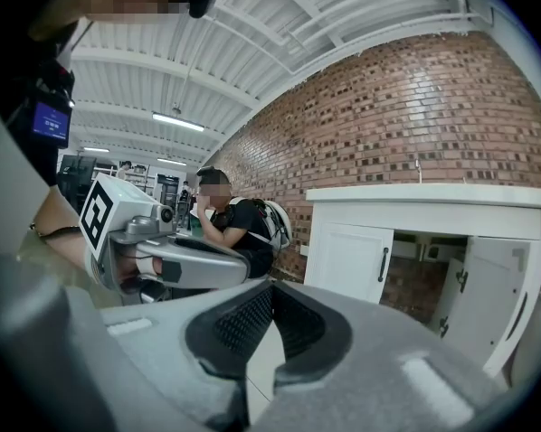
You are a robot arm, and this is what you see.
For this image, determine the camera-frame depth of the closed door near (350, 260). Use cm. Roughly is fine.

The camera is 47 cm from the closed door near (350, 260).

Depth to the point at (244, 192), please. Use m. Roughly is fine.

The camera is 2.06 m from the point at (244, 192).

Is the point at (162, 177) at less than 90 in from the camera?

no

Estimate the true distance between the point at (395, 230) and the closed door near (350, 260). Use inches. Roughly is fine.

Close to 8 in.

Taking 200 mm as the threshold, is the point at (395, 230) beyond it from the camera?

yes

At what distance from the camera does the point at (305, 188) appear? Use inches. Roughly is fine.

Maybe 48 in.

